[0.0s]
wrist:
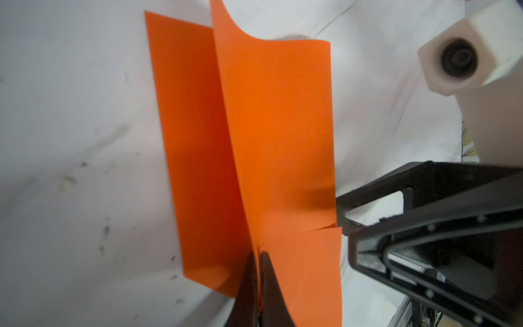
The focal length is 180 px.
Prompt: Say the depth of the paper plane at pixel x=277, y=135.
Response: 0.100 meters

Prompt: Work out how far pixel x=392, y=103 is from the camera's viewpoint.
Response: 0.195 meters

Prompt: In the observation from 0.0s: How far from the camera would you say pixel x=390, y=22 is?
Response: 0.183 meters

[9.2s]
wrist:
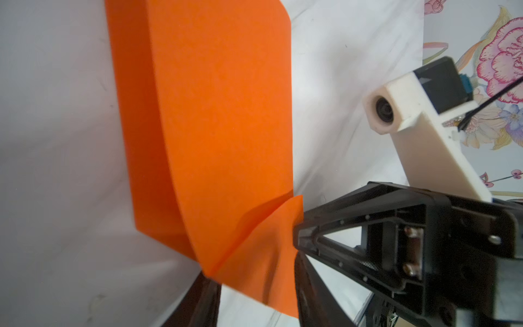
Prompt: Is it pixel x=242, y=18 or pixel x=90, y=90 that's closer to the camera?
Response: Pixel x=90, y=90

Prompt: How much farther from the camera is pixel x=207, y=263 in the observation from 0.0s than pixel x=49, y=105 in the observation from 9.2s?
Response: 0.024 meters

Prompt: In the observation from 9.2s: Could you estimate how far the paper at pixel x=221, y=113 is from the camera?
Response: 0.083 meters

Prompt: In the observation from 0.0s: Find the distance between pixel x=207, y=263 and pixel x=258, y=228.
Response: 0.029 meters

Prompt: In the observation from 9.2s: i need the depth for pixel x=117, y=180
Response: 0.072 meters

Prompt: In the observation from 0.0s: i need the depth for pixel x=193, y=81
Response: 0.074 meters

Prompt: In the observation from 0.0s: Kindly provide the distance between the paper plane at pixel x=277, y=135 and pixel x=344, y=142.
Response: 0.071 meters

